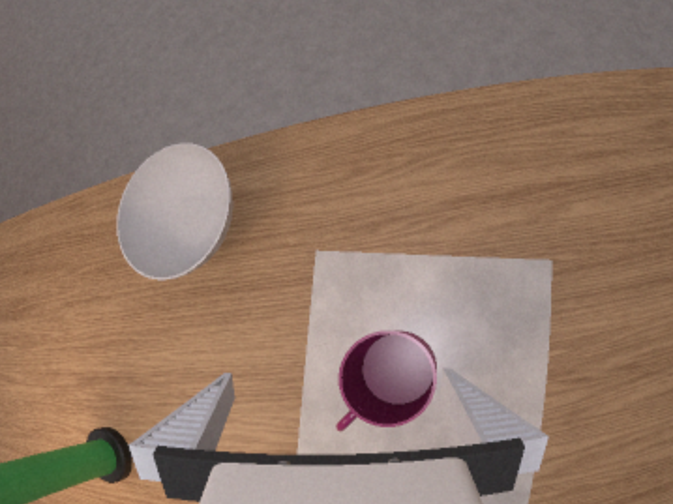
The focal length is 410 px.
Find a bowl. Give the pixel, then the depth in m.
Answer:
(175, 212), 0.573 m

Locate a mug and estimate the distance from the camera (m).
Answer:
[387,379], 0.458 m

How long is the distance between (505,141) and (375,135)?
0.168 m

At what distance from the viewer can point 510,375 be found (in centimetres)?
42.8

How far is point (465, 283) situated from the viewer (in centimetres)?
46.1

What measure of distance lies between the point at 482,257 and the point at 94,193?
0.624 meters

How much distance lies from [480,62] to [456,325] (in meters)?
1.374

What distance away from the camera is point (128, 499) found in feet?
1.676

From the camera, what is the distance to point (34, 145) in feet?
6.781

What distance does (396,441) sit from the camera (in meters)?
0.444

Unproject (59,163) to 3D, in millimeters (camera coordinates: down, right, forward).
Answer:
(-494, -1576, 1950)

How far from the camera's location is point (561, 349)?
1.374 feet

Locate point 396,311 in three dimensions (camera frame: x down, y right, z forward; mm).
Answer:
(70, 70, 474)

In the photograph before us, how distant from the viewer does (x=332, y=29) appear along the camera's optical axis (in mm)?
1654

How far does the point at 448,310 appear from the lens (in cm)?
46.0

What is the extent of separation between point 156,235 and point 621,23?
1973 mm
